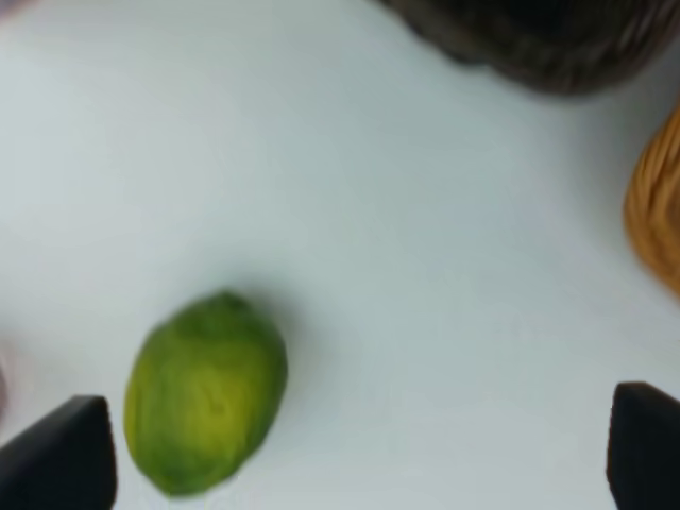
lateral gap from the gripper to the green oval fruit ... Left by 2.0 inches.
lateral correction for the light tan basket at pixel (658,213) ... Right.
the green oval fruit depth along approach from the fingertips ... 3.8 inches.
the light tan basket offset from the jaw tips along pointing direction ... 4.9 inches.
